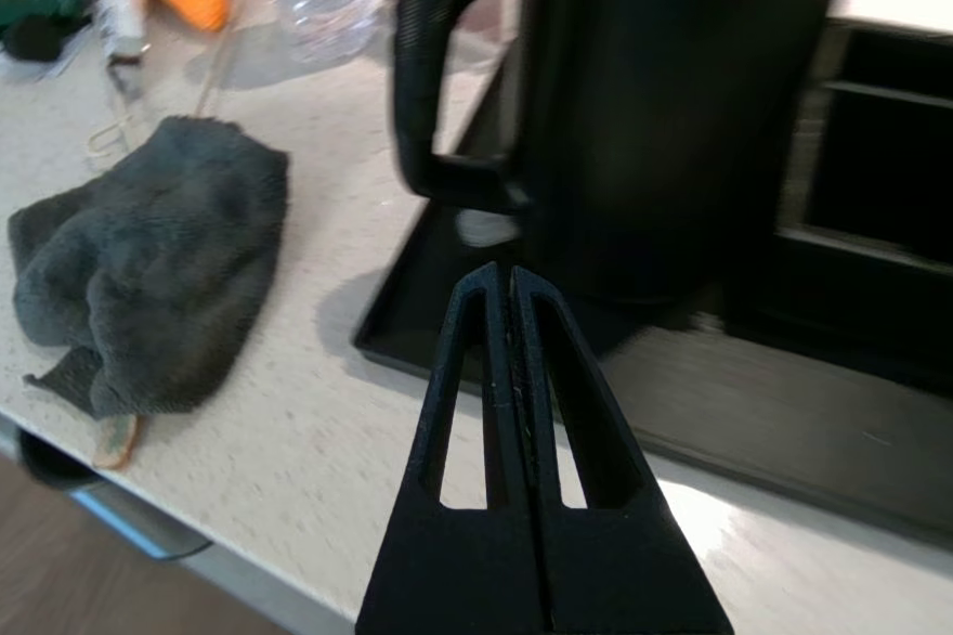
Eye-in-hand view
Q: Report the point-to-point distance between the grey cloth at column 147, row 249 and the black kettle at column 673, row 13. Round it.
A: 11 inches
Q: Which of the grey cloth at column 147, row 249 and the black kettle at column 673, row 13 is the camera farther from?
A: the grey cloth
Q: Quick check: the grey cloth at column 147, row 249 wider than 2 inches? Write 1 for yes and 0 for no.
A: 1
